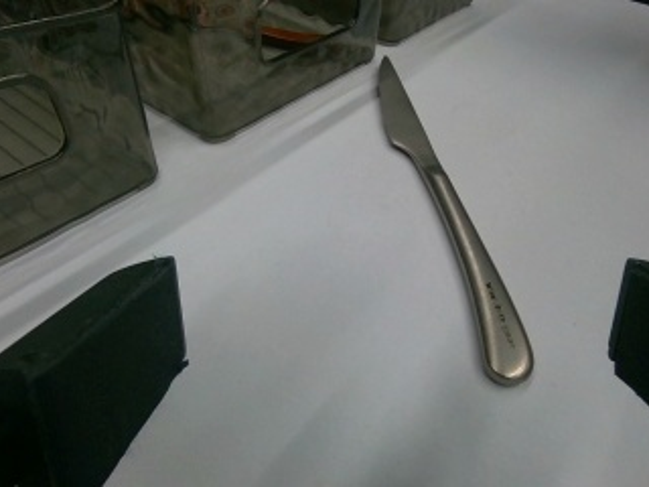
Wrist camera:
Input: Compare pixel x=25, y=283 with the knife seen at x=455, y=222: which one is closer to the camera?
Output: pixel x=25, y=283
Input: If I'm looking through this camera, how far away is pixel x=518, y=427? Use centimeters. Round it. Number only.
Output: 14
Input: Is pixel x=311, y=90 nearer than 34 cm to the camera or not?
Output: Yes
